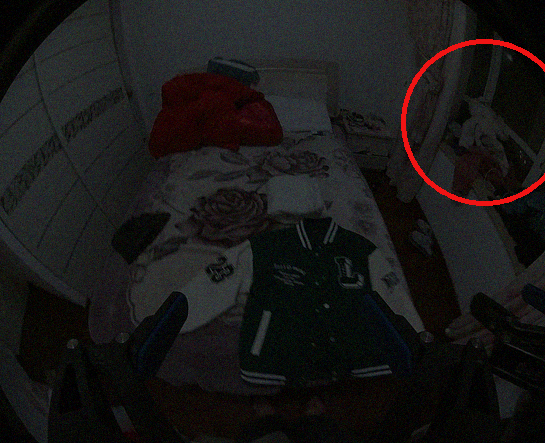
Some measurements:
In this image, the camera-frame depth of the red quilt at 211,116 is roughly 1.17 m.
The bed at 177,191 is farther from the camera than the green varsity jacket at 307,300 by 0.40 m.
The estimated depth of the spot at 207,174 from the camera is 1.14 m.
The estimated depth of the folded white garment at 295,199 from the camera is 0.87 m.
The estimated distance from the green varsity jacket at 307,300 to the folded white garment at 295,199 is 0.42 m.
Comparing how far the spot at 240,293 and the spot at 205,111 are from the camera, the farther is the spot at 205,111.
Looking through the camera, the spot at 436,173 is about 1.20 m away.
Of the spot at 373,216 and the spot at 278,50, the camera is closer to the spot at 373,216.
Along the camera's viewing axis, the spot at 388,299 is 0.64 m out.
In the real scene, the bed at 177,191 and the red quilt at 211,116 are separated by 0.54 m, point to point.
